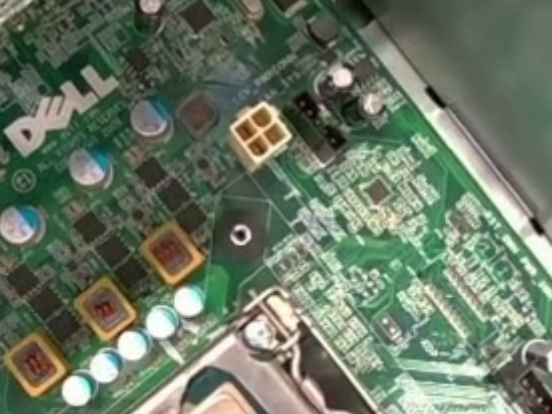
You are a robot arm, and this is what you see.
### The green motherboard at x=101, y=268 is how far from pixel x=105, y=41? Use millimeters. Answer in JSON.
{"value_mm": 51}

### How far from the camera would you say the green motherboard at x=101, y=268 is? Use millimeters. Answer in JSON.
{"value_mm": 172}

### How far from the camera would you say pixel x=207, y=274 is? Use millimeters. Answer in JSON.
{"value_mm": 175}

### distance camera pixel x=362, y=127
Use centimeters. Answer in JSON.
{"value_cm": 18.3}

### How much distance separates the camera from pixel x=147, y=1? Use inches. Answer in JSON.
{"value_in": 6.7}

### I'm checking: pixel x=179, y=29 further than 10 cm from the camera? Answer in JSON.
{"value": true}

